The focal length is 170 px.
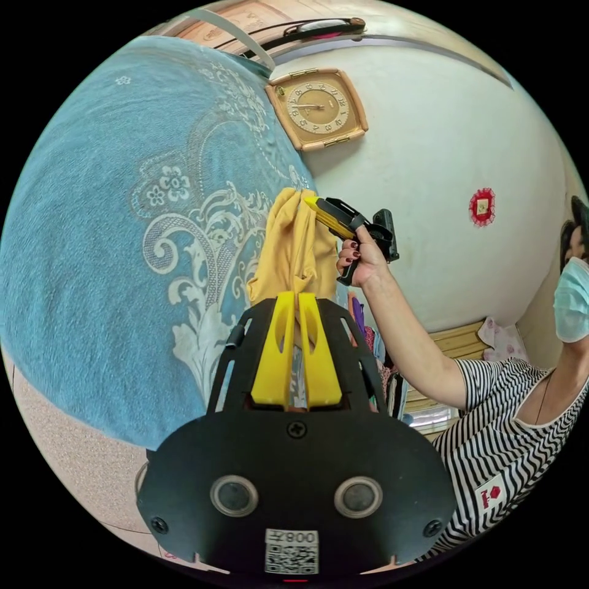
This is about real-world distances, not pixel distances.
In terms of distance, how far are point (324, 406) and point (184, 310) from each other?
0.14 metres

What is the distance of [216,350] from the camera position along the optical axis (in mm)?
159

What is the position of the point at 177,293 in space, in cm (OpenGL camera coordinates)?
(-10.4, 0.5, -13.0)

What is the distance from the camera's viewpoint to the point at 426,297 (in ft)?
4.60

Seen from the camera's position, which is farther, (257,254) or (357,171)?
(357,171)

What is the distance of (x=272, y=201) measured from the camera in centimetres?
35.2

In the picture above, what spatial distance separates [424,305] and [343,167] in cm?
152.4

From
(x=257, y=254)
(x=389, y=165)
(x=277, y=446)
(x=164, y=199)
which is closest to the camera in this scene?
(x=277, y=446)

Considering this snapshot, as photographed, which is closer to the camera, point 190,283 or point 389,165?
point 190,283

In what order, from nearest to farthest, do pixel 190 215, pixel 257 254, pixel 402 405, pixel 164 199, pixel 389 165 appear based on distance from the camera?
pixel 164 199 < pixel 190 215 < pixel 257 254 < pixel 389 165 < pixel 402 405

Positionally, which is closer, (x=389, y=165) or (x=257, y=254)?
(x=257, y=254)

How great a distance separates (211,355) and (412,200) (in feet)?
4.05

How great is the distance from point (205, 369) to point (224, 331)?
0.05m

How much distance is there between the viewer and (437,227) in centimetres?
88.8

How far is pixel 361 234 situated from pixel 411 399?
212.3 cm

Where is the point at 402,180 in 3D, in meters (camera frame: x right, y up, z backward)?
(0.621, 0.685, -0.740)

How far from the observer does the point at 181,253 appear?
0.14 m

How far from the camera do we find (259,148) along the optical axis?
0.32m

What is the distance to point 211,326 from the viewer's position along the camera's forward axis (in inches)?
6.28

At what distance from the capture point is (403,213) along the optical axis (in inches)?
35.19

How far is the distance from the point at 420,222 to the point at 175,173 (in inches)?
50.97

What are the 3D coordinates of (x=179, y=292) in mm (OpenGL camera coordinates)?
(-103, 5, -132)

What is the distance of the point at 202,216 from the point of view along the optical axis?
0.17 meters
